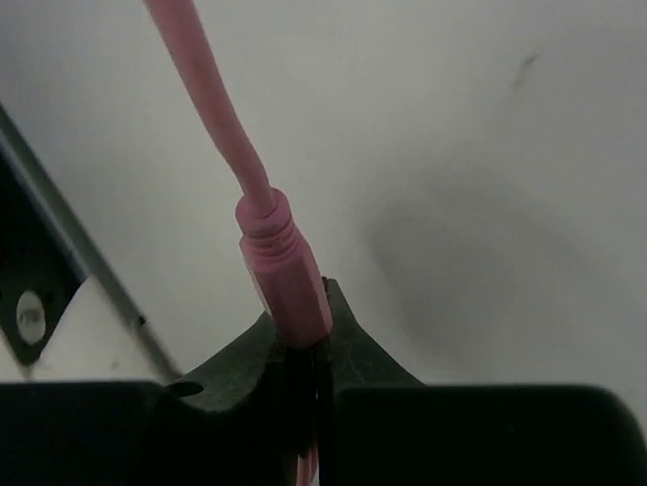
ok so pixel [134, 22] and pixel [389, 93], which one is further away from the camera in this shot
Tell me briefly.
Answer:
It's pixel [134, 22].
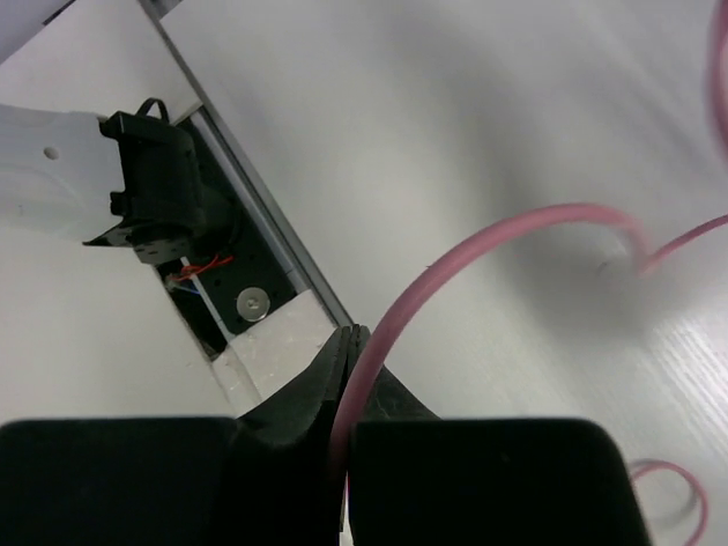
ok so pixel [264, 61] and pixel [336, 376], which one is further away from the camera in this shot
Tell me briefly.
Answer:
It's pixel [264, 61].
